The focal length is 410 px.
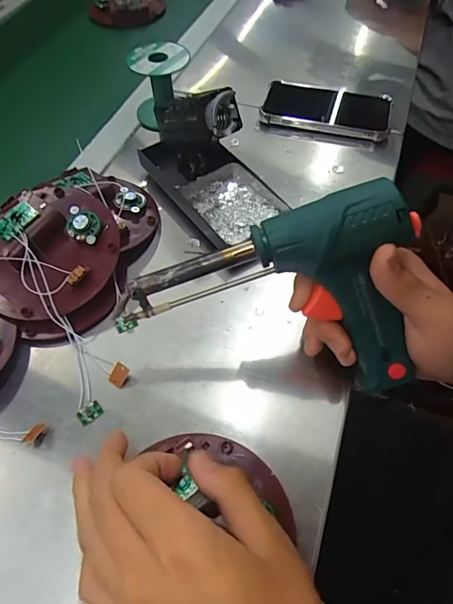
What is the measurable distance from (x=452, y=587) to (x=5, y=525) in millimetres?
318

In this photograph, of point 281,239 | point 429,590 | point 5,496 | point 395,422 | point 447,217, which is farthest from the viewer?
point 447,217

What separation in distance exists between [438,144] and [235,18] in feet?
1.570

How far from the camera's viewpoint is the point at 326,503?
26.1 cm

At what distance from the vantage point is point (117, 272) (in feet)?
1.141

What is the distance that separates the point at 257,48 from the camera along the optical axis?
0.904 meters

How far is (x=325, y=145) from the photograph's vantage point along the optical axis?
0.478 m

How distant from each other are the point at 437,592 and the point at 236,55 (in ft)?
3.378

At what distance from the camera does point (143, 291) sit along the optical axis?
0.823 ft

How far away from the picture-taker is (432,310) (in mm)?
237

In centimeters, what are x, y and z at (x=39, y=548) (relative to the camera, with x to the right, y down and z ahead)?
(-11.4, 15.0, 24.9)

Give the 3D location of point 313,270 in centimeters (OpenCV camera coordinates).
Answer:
(5.2, -1.9, 24.4)

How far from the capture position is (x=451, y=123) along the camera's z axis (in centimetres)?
78.3

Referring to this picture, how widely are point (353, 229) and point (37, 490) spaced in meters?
0.258

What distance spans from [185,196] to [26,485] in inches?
10.82

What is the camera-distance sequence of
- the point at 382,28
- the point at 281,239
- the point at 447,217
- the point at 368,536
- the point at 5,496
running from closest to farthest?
1. the point at 281,239
2. the point at 5,496
3. the point at 368,536
4. the point at 382,28
5. the point at 447,217

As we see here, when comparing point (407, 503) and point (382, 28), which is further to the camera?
point (382, 28)

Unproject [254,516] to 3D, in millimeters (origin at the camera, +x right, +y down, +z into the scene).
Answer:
(15, 113, 214)

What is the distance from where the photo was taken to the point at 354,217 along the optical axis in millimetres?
227

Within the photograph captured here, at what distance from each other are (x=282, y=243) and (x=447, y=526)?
272 mm

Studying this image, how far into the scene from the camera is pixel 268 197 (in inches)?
15.48

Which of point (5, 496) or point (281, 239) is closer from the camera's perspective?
point (281, 239)

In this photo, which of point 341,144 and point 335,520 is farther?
point 341,144
